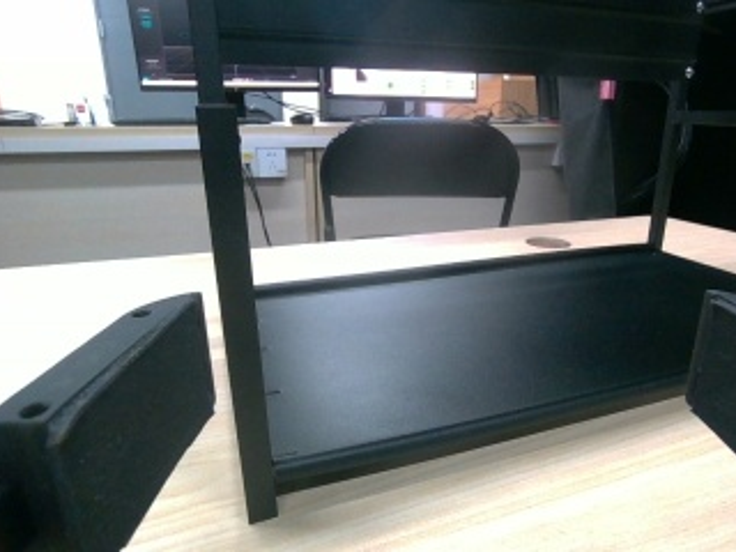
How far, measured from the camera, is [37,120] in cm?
137.9

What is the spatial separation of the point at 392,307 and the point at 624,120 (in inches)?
55.67

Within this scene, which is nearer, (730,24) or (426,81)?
(730,24)

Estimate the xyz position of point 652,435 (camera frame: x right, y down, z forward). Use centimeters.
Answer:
(13.6, 7.6, 23.0)

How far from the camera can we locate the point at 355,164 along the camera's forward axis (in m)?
1.127

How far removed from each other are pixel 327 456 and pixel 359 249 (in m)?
0.341

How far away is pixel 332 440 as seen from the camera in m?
0.218

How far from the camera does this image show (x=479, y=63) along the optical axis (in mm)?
330

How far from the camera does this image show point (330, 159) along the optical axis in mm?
1126

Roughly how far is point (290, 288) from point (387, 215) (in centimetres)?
133.7

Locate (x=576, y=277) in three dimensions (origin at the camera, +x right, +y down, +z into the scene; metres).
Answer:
(0.183, 0.001, 0.427)

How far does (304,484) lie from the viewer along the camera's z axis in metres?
0.210

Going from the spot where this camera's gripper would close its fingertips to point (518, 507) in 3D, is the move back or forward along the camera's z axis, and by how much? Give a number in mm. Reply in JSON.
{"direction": "forward", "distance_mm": 80}

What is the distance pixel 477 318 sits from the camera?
13.51 inches

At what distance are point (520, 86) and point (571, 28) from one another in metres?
1.870

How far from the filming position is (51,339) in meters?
0.364

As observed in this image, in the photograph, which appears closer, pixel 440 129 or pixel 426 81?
pixel 440 129

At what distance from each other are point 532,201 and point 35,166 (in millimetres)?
1568

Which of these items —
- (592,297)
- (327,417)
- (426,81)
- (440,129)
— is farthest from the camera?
(426,81)

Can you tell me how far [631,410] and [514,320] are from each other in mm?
102

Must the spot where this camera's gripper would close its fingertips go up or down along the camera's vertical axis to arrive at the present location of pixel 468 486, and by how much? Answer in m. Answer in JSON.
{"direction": "down", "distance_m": 0.080}

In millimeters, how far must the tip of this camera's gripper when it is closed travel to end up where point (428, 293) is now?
285

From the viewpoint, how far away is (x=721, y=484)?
0.644ft

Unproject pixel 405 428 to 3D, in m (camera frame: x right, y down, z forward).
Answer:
(0.018, 0.069, 0.226)

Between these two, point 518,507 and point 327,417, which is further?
point 327,417

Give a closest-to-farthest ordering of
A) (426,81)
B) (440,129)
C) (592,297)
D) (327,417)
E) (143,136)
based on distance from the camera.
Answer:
(327,417) → (592,297) → (440,129) → (143,136) → (426,81)

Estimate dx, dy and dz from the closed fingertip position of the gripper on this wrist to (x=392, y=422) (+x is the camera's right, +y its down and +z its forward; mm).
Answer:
(-5, 60, 118)
